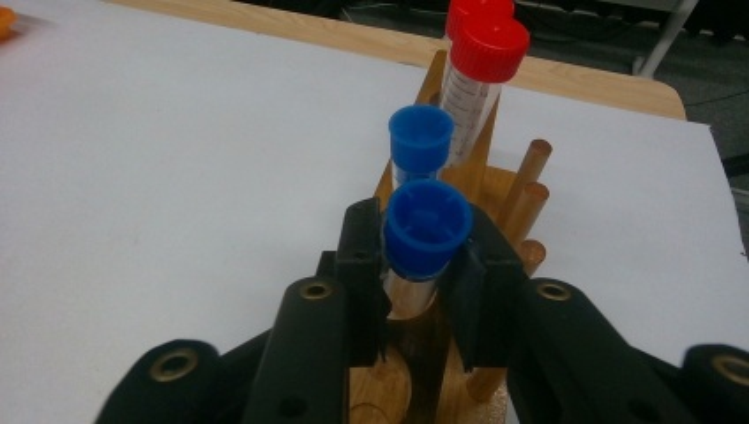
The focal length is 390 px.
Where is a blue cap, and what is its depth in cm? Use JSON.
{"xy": [428, 214], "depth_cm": 8.3}
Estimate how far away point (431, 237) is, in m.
0.084
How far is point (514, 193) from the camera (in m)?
0.173
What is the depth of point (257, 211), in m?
0.236
